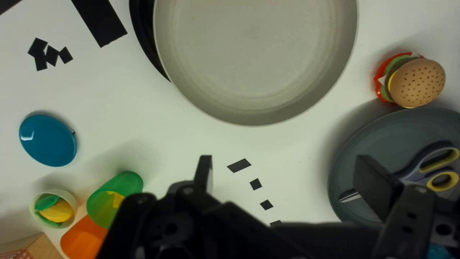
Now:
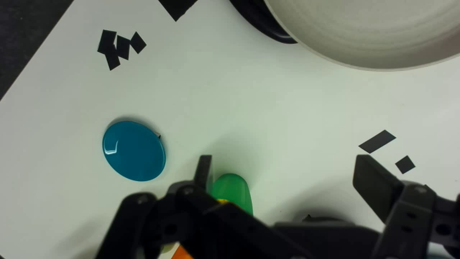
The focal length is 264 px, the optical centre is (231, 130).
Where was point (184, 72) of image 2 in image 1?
[102, 87]
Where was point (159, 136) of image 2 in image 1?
[73, 133]
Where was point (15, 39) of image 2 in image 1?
out of view
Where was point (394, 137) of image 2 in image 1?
[250, 164]
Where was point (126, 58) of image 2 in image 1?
[53, 65]
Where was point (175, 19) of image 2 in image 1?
[100, 46]
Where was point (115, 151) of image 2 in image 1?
[30, 138]
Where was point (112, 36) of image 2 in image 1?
[43, 44]
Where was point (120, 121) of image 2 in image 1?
[38, 114]
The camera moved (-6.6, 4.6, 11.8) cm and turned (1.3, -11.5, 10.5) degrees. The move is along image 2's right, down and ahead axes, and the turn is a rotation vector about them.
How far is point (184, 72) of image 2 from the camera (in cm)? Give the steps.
Match in image 1: (102, 87)
Lens distortion: small
With the camera's turn undone = (102, 87) rotated by (-1.3, 11.5, -10.5) degrees = (158, 114)
Disparity in y = 114 - 72 = 42 px
Pixels from centre = 114 - 130 = -16 px
Depth = (focal length * move down - pixels from centre * move ahead) / disparity = (264 * 4.6 - (-16) * 11.8) / 42 = (1214.4 - (-188.8)) / 42 = 1403.2 / 42 = 33.4 cm
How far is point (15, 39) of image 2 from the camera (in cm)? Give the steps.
Match in image 1: out of view, so can't triangulate
Estimated depth ≈ 116.5 cm
